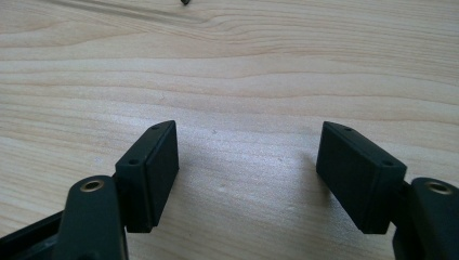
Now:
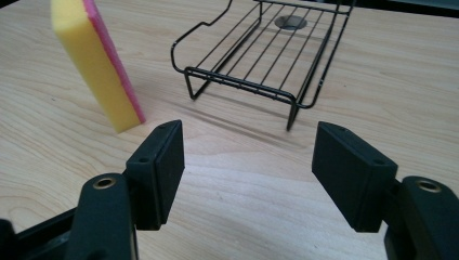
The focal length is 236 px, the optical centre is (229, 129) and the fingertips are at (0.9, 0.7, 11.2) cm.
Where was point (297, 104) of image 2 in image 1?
out of view
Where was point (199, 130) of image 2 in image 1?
[57, 17]
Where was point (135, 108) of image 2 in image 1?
out of view
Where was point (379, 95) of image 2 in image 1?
out of view
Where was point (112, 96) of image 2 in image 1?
out of view
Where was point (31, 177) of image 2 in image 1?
out of view
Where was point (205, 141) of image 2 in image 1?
[65, 29]
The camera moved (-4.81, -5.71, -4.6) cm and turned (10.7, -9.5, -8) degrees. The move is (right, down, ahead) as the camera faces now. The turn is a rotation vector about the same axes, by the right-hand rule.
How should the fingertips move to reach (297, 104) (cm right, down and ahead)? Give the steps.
Match in image 1: out of view, so can't triangulate
Depth ≈ 19.5 cm
Right of the camera = (x - centre x) × depth / focal length = (297 - 229) × 19.5 / 236 = 5.6 cm
Down from the camera = (y - centre y) × depth / focal length = (104 - 129) × 19.5 / 236 = -2.1 cm
From the fingertips = (right, down, depth) - fingertips = (5.6, -2.1, 19.5) - (0.9, 0.7, 11.2) = (4.7, -2.8, 8.3) cm
Would the fingertips close on that exact spot? no
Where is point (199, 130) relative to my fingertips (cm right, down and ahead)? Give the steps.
Match in image 1: (57, 17)
Lens distortion: small
With the camera's turn undone = (57, 17) rotated by (-10.7, 9.5, 8) degrees = (131, 58)
Shift in y = 58 - 130 = -72 px
Pixels from centre = 58 - 129 = -71 px
Depth = (focal length × move down - pixels from centre × move ahead) / shift = (236 × (-5.71) - (-71) × (-4.6)) / (-72) = (-1347.56 - 326.6) / (-72) = -1674.16 / (-72) = 23.3 cm
Right of the camera = (x - centre x) × depth / focal length = (199 - 229) × 23.3 / 236 = -3.0 cm
Down from the camera = (y - centre y) × depth / focal length = (130 - 129) × 23.3 / 236 = 0.1 cm
From the fingertips = (right, down, depth) - fingertips = (-3.0, 0.1, 23.3) - (0.9, 0.7, 11.2) = (-3.9, -0.6, 12.1) cm
Would the fingertips close on that exact spot? no
